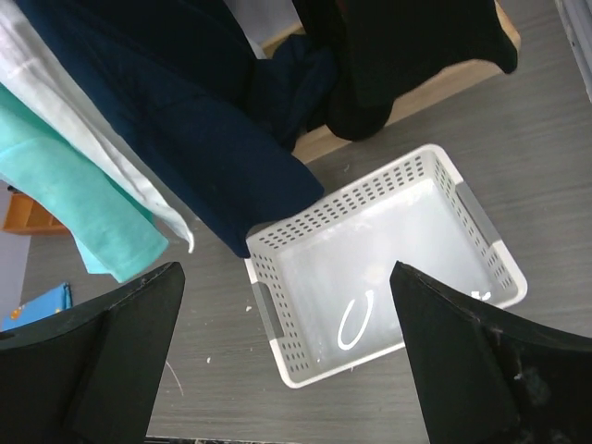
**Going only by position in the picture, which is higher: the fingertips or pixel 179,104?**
Pixel 179,104

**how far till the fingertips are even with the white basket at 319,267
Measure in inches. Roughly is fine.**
~9 inches

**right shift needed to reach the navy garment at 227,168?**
No

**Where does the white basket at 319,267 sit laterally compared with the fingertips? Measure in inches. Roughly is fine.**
2 inches to the right

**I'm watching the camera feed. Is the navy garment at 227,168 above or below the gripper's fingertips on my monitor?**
Above

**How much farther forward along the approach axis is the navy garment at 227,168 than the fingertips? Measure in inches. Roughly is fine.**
~6 inches

